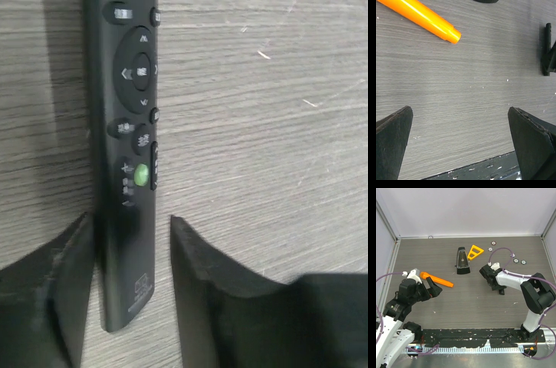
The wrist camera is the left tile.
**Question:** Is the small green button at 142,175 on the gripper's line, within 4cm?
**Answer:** Yes.

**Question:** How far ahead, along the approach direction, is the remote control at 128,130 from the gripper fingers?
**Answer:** Roughly 12mm ahead of the tips.

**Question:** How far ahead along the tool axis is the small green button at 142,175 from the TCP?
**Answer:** I'd say 5mm.

